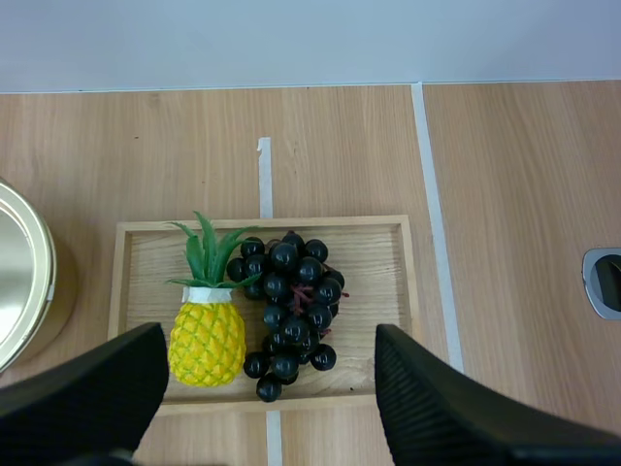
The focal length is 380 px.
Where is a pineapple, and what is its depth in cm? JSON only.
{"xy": [208, 337], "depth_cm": 27.1}
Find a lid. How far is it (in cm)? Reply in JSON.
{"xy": [26, 252], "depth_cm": 27.9}
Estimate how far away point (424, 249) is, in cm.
36.0
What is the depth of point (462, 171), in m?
0.38
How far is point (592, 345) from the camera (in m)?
0.34
